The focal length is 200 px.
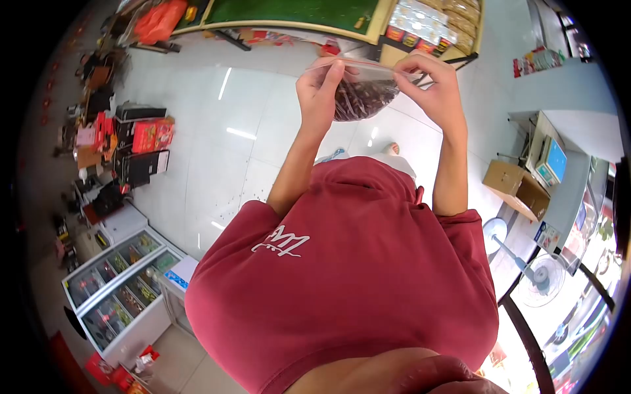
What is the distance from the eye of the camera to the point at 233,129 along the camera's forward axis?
1683 millimetres

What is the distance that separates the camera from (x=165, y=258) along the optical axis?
2.18 metres

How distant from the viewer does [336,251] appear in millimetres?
280

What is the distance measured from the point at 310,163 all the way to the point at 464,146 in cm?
27.8

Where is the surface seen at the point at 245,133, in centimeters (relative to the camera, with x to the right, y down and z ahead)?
(-70.8, -67.9, 168.5)

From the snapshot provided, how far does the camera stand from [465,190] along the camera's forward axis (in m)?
0.34

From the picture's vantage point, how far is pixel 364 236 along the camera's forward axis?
0.32 m

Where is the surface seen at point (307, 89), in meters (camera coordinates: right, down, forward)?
(-0.021, -0.171, 0.259)

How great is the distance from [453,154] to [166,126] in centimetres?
257.3

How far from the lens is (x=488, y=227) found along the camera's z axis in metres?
1.57

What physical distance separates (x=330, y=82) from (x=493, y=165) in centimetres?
202.8

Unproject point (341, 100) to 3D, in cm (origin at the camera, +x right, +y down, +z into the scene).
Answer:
(3.2, -17.7, 30.1)

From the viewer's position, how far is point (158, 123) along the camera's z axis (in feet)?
5.46

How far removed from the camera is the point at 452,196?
34.9 cm

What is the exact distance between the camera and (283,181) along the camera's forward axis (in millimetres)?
383
